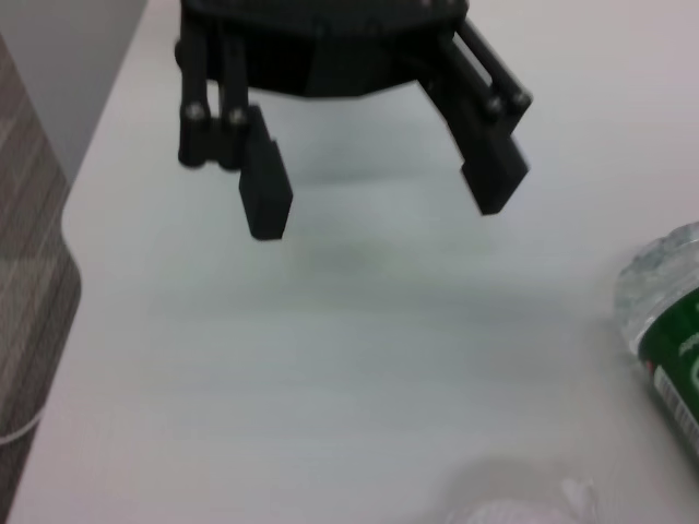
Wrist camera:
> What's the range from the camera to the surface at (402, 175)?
34.9cm.
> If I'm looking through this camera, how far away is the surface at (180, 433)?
25.3cm.
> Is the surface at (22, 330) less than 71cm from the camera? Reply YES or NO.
NO.
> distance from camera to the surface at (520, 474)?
23.8cm.
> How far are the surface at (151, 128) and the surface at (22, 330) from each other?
107.9cm.
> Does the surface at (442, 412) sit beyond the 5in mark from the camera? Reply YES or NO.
YES.
